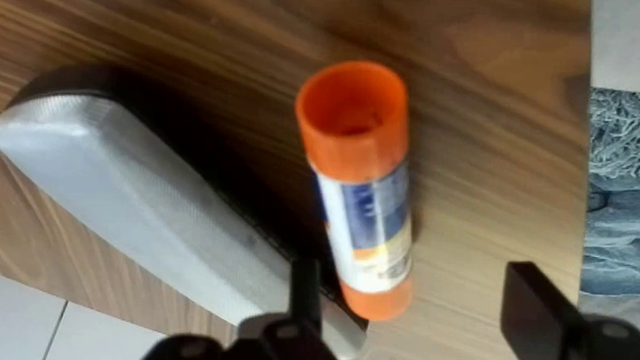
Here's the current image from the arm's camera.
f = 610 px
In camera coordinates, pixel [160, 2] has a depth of 6.0 inches.
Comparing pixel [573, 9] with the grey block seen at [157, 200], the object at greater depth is the grey block seen at [157, 200].
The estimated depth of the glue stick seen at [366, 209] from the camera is 6.4 inches.
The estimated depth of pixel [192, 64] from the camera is 6.6 inches.
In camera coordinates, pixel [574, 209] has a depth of 7.4 inches.
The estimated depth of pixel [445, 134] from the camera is 6.7 inches.
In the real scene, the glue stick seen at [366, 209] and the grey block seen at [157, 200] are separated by 2.2 inches, point to point.
